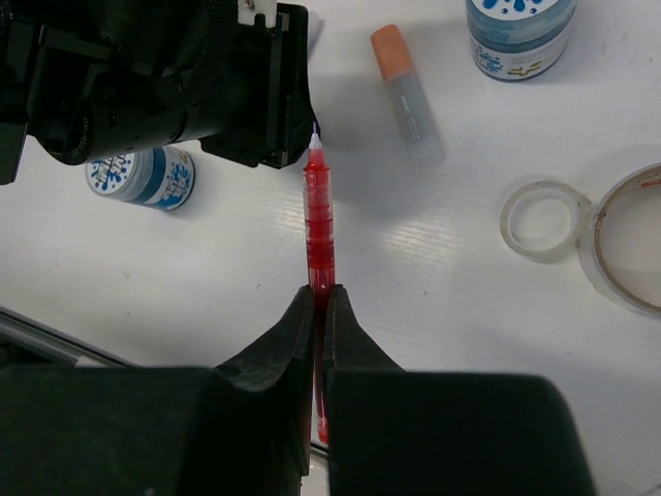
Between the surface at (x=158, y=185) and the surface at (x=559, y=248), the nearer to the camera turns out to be the surface at (x=559, y=248).
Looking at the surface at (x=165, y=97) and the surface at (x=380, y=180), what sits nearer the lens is the surface at (x=165, y=97).
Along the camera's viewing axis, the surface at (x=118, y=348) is 415 millimetres out.
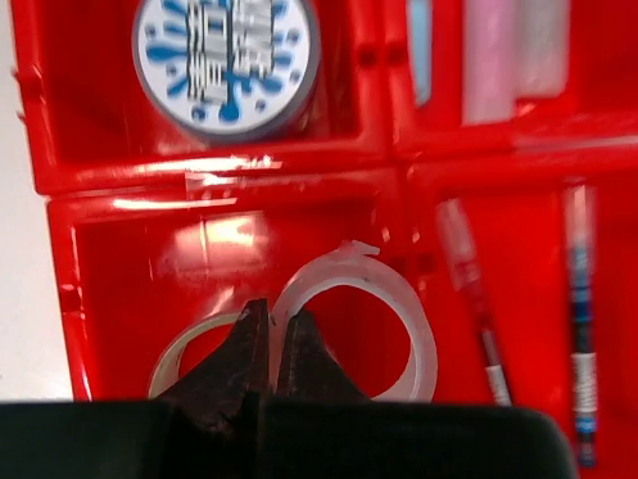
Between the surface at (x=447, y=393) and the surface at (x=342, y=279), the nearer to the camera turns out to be the surface at (x=342, y=279).
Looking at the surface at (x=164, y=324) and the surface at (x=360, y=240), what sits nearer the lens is the surface at (x=360, y=240).
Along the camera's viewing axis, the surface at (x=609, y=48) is 224 millimetres out.
